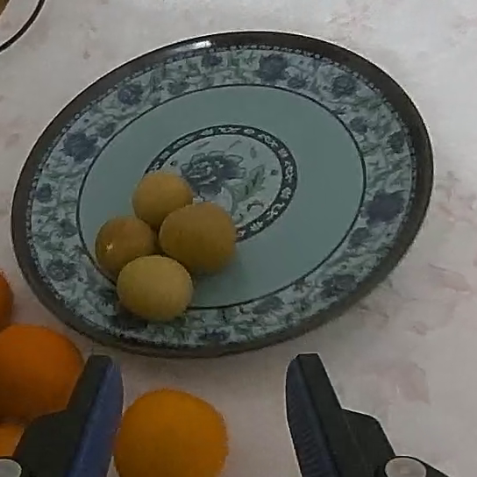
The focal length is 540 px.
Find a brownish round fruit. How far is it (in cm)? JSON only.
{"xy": [197, 233], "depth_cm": 18.8}
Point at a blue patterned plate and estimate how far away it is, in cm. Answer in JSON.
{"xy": [285, 131], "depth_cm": 23.9}
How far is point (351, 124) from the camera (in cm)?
23.0
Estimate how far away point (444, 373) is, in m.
0.164
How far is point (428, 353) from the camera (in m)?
0.169
